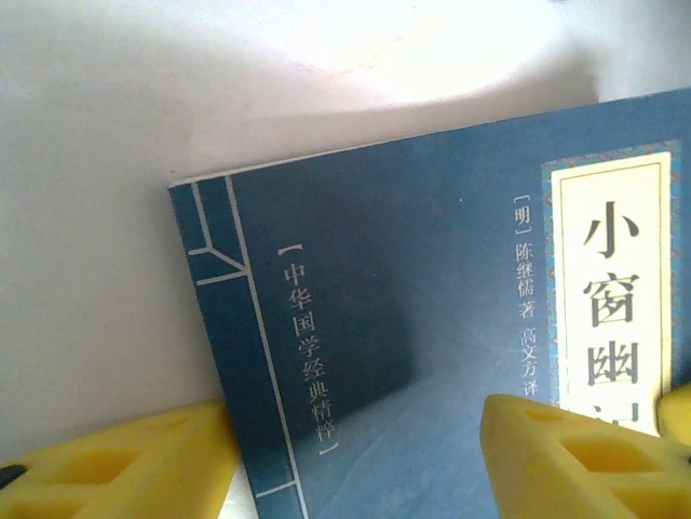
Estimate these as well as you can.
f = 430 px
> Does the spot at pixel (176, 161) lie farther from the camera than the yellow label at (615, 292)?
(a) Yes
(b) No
b
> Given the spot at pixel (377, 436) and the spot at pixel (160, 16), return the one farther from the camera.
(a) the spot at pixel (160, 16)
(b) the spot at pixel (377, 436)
b
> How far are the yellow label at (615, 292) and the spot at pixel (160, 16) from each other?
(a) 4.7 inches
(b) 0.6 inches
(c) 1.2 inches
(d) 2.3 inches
a
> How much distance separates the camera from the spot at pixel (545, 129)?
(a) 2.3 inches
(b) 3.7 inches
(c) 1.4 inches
b
